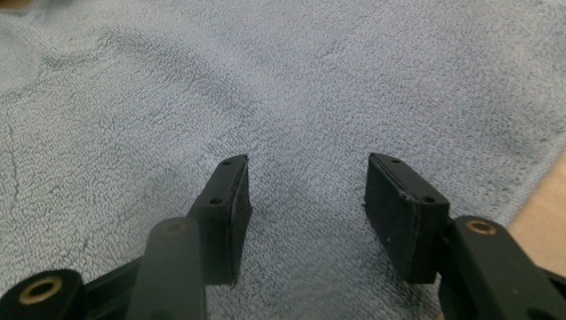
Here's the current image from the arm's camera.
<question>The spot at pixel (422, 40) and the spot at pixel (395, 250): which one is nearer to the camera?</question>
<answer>the spot at pixel (395, 250)</answer>
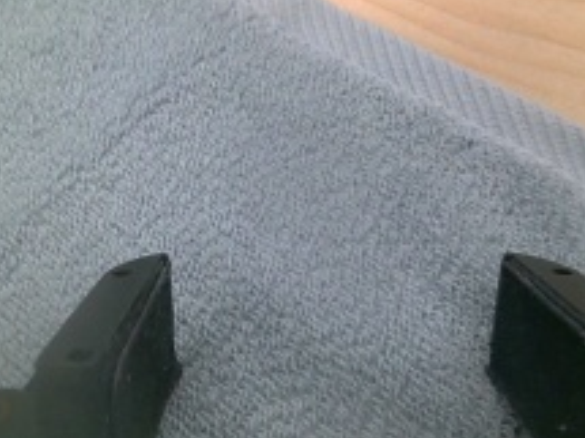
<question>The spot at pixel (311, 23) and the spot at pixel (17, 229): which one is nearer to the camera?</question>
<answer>the spot at pixel (17, 229)</answer>
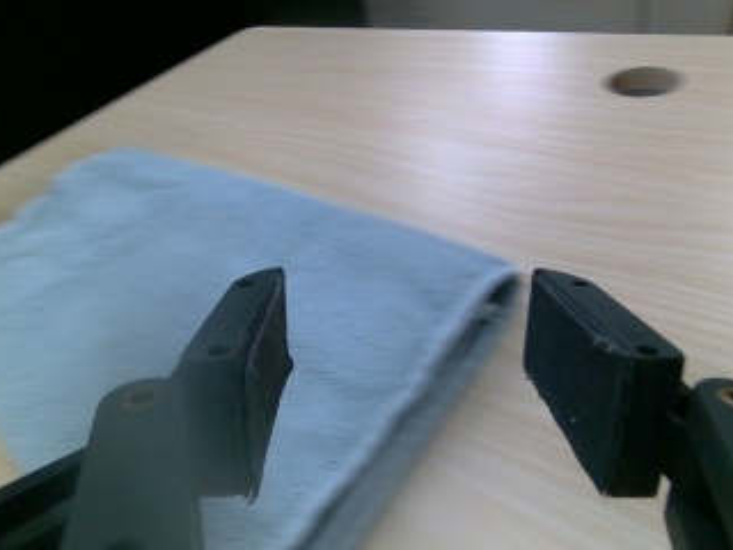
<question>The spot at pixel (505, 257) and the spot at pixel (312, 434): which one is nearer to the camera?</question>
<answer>the spot at pixel (312, 434)</answer>
